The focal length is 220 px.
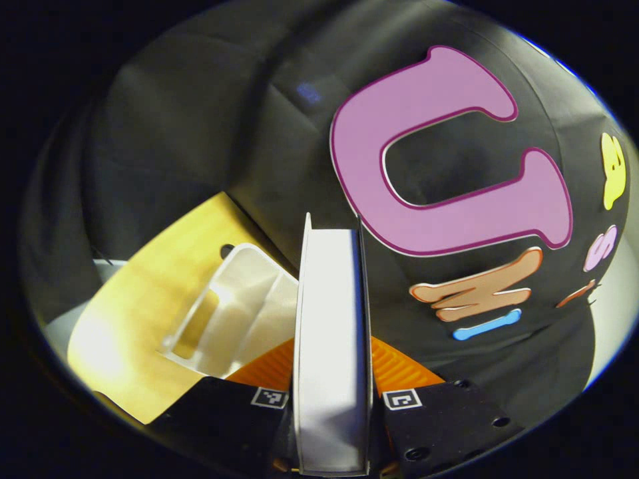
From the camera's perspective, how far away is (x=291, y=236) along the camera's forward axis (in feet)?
1.372

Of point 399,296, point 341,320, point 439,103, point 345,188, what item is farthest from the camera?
point 399,296

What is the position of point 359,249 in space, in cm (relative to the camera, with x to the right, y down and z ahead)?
(2.6, 0.7, 13.4)

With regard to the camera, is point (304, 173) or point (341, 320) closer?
point (341, 320)

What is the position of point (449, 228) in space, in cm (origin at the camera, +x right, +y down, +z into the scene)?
(16.1, -1.6, 22.9)

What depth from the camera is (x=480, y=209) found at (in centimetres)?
19.4

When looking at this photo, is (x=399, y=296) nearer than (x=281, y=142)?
No

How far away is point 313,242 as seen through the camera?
0.139 metres

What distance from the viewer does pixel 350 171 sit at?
272mm

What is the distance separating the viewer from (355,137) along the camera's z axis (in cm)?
23.5

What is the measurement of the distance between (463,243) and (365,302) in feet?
0.638

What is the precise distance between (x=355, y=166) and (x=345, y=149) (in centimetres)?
2.9

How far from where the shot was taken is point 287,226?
0.401m

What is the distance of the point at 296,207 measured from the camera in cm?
35.8

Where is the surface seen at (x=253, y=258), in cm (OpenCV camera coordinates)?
(-10.3, 3.3, 31.9)

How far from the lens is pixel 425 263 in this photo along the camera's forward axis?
0.335m

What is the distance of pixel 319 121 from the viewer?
232 millimetres

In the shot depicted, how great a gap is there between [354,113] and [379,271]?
0.302 metres

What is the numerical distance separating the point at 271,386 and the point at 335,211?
29.0 cm

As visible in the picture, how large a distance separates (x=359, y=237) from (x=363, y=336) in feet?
0.231

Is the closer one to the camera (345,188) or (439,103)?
(439,103)

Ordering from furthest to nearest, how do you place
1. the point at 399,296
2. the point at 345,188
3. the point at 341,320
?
the point at 399,296
the point at 345,188
the point at 341,320
